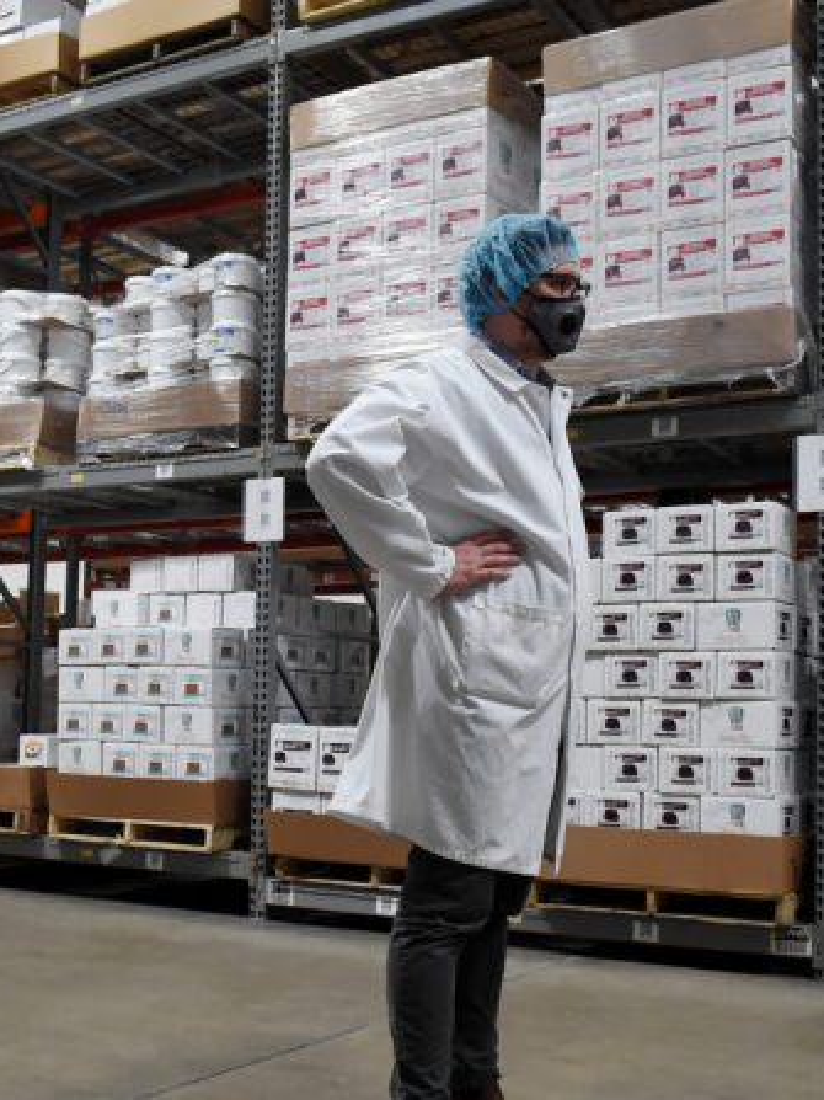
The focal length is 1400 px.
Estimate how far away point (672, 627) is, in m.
5.180
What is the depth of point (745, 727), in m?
5.008
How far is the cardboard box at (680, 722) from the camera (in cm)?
514.3
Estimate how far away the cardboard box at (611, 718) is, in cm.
527.3
